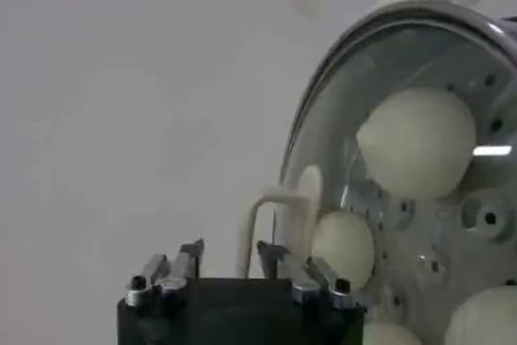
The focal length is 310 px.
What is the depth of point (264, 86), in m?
0.545
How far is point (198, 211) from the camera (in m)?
0.553
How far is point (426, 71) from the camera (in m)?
0.219
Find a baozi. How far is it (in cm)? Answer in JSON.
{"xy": [416, 140], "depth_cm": 19.5}
